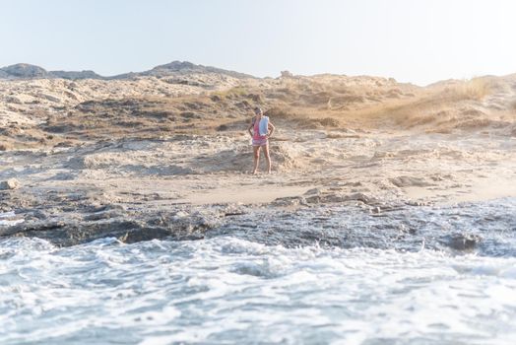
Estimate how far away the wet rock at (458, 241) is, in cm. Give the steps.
Endpoints: (440, 240), (479, 242)
Real span: about 35.1 cm
Span in pixels = sqrt((479 - 440)^2 + (242 - 240)^2) = 39 px
Focal length: about 630 px
Distance from the camera = focal length * real span / span in pixels = 630 * 35.1 / 39 = 567.0 cm
